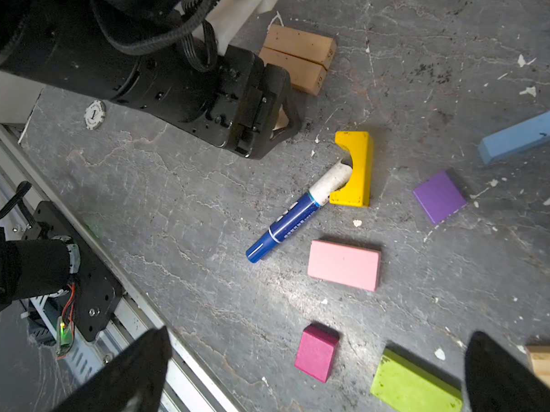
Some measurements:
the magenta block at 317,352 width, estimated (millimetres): 31
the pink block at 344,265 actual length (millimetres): 59
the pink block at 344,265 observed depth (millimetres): 255
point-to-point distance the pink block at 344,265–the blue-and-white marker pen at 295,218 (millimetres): 58
